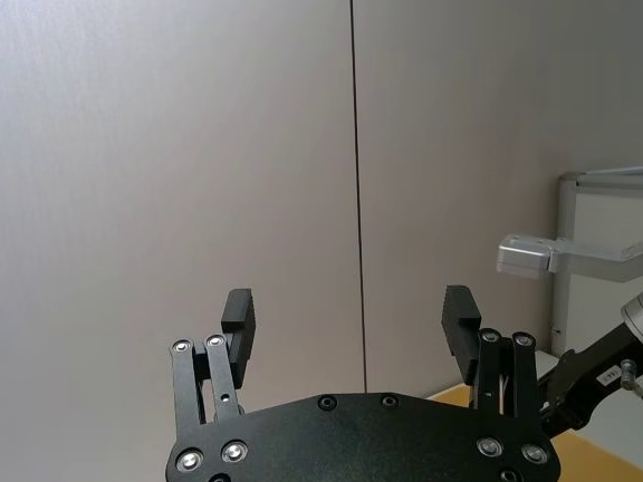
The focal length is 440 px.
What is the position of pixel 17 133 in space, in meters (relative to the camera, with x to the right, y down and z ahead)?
(-0.267, -0.094, 0.390)

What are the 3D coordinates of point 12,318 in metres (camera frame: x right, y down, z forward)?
(-0.290, 0.073, 0.415)

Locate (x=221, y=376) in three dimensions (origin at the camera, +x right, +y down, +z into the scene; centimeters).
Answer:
(-3.3, 4.4, 14.4)

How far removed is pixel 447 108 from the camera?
1.968ft

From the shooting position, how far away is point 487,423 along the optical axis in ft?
0.367

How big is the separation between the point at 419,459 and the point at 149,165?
0.415 metres

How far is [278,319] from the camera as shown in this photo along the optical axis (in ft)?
1.849

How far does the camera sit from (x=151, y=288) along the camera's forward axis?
0.475m

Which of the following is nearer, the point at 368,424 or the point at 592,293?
the point at 368,424

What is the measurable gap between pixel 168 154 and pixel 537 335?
745 mm

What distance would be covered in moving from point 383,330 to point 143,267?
357 mm

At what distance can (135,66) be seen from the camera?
0.419 meters

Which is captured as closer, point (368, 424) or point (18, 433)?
point (368, 424)

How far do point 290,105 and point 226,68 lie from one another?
80mm

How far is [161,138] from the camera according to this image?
0.445 meters

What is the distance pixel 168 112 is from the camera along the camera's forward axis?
442mm

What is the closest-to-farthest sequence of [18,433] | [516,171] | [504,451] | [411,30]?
[504,451] → [18,433] → [411,30] → [516,171]

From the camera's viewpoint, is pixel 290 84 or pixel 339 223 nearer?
pixel 290 84

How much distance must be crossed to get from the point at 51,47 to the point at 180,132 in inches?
4.92

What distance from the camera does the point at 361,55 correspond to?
20.49 inches

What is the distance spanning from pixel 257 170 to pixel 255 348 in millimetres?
223

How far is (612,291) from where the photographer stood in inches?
28.37

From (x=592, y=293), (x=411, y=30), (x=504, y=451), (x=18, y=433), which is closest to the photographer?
(x=504, y=451)
